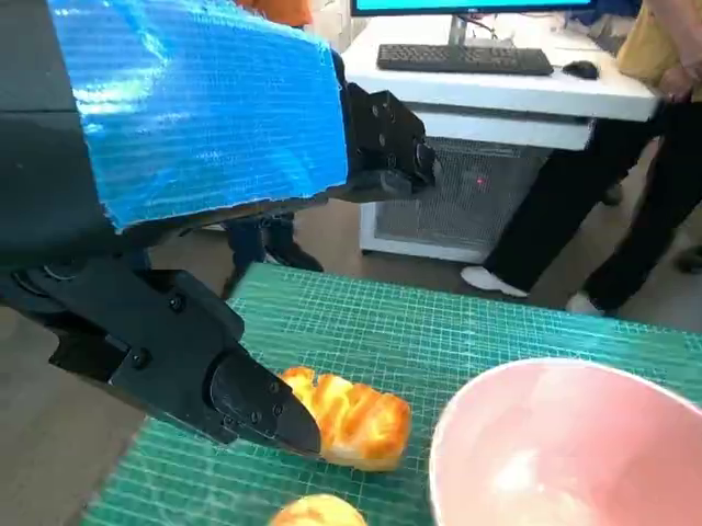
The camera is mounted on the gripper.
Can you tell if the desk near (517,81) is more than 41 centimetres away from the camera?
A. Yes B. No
A
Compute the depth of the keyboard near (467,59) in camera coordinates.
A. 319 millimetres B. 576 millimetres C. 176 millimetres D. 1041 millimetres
D
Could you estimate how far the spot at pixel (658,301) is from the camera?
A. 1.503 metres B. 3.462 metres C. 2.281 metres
A
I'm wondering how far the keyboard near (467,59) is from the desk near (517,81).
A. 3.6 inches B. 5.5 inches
B
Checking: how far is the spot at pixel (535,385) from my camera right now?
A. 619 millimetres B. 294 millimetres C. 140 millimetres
B
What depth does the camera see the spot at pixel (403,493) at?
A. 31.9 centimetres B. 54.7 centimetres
A
